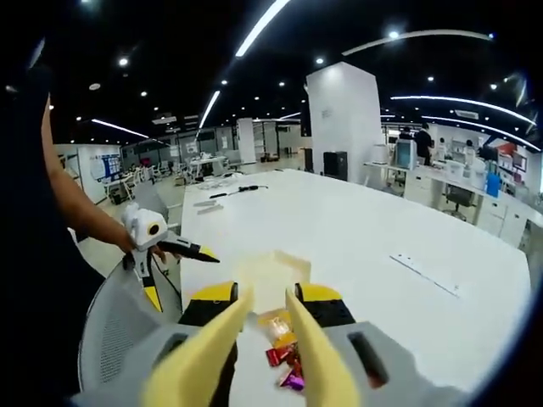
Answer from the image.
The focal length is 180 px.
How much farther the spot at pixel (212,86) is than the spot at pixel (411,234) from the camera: 2869 mm.
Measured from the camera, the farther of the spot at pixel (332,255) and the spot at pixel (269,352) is the spot at pixel (332,255).
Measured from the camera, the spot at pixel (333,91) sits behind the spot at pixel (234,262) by 2054 mm.
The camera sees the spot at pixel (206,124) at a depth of 5758 mm.
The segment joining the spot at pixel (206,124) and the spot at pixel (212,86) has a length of 2546 mm.
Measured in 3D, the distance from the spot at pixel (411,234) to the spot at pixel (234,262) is 652 mm.
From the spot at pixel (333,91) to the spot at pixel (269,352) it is 3465 mm.
